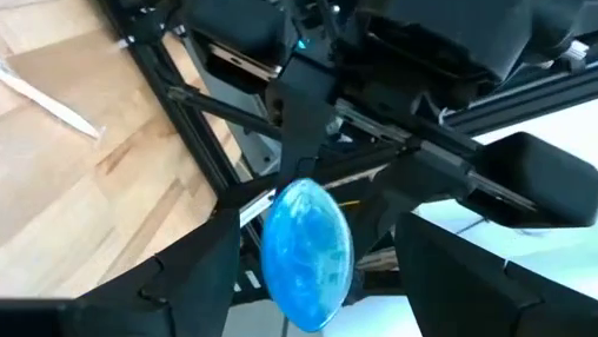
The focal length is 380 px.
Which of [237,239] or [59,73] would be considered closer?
[237,239]

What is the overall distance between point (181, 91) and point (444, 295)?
1.894 feet

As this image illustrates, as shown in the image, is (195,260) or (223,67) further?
(223,67)

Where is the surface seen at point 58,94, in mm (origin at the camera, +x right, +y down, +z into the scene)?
(-277, -85, 421)

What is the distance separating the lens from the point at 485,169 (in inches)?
7.03

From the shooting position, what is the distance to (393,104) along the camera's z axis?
0.558 feet

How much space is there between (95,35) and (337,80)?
47.0 cm

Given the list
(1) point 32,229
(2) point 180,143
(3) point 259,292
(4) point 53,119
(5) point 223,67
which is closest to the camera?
(5) point 223,67

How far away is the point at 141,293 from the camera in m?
0.061

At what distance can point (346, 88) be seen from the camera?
0.572 feet

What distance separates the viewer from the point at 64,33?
456 mm

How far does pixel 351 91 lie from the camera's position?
0.564 feet

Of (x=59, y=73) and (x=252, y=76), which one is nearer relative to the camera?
(x=252, y=76)

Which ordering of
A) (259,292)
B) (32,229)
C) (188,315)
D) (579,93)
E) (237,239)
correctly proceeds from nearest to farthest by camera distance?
(188,315)
(237,239)
(32,229)
(579,93)
(259,292)

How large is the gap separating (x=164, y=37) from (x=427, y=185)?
60.9cm

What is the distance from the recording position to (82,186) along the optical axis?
1.374 ft

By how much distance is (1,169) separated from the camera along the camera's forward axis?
337mm

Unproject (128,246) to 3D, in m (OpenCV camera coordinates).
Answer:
(-0.209, 0.096, 0.458)

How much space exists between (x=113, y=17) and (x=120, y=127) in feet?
0.554

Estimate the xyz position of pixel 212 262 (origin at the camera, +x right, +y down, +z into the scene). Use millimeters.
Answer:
(-18, 19, 78)

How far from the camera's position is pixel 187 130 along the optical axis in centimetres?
63.6

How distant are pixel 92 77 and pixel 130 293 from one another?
0.505 m

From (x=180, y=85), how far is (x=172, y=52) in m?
0.110
